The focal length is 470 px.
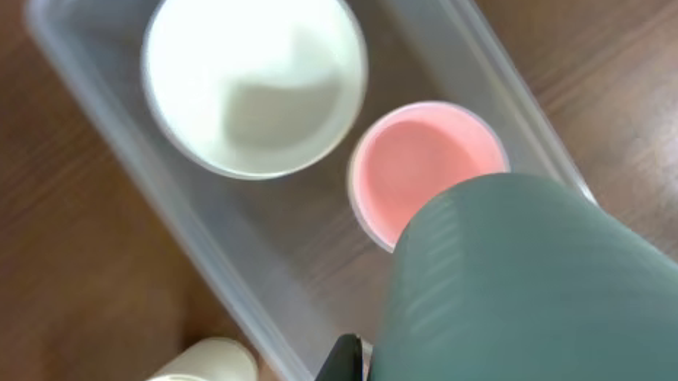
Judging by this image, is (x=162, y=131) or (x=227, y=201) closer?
(x=162, y=131)

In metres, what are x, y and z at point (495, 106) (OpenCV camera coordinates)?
(0.112, -0.060, 0.330)

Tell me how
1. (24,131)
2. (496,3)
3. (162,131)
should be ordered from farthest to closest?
(24,131) → (496,3) → (162,131)

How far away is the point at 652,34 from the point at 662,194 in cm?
11.7

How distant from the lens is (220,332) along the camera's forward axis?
35.2cm

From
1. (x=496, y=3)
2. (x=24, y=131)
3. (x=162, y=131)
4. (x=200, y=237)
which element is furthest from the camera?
(x=24, y=131)

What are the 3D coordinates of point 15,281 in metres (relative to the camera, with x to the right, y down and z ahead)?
(-0.231, 0.065, 0.355)

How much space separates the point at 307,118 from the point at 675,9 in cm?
27.6

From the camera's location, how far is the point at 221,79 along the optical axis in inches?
10.82

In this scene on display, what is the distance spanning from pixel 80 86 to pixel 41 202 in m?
0.144

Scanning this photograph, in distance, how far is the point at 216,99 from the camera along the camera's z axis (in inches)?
10.82

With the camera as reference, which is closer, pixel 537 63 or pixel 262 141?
pixel 262 141

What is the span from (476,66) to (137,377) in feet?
1.095

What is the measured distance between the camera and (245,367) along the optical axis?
326mm

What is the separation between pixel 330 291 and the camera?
1.133 feet

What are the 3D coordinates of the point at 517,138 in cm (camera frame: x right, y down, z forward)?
(12.9, -3.7, 33.1)

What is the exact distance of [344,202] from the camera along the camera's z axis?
0.339 m

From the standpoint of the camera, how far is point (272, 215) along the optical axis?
1.125 ft

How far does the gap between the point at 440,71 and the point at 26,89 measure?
0.288 metres

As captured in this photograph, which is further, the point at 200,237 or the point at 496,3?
the point at 496,3

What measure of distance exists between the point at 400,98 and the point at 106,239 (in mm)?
232

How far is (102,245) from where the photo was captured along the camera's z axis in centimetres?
35.0

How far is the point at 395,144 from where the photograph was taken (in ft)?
0.785
